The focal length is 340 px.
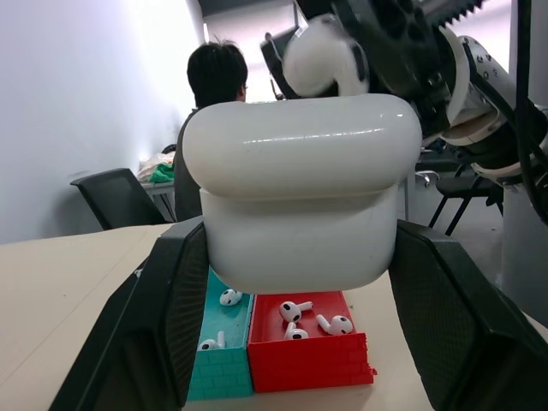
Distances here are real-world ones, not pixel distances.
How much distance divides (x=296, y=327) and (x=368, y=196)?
22.6cm

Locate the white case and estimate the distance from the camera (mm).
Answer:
[301,193], 79 mm

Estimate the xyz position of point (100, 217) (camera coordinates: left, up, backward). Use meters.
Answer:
(0.460, -0.030, -0.900)

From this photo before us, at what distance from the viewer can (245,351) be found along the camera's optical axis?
21.4 centimetres

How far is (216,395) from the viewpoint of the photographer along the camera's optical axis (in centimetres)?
22.2

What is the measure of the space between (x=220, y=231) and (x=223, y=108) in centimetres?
3.1

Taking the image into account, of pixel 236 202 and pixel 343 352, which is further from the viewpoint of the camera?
pixel 343 352

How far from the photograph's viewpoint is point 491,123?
23.9cm

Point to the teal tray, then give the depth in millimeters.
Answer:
(224, 364), 217 millimeters

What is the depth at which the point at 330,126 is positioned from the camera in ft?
0.247

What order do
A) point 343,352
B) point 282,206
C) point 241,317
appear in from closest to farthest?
point 282,206, point 343,352, point 241,317

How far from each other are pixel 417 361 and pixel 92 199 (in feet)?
3.157

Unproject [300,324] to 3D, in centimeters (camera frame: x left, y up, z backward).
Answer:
(-2.4, -10.1, -28.6)

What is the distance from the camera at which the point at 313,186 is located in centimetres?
7.7

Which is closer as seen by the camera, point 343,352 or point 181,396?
point 181,396

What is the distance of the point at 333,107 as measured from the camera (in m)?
0.078

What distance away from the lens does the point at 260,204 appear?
0.085m

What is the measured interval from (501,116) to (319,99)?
0.217m

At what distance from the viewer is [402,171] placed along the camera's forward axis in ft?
0.252

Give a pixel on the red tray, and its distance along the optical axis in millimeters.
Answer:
(308, 352), 210 millimeters
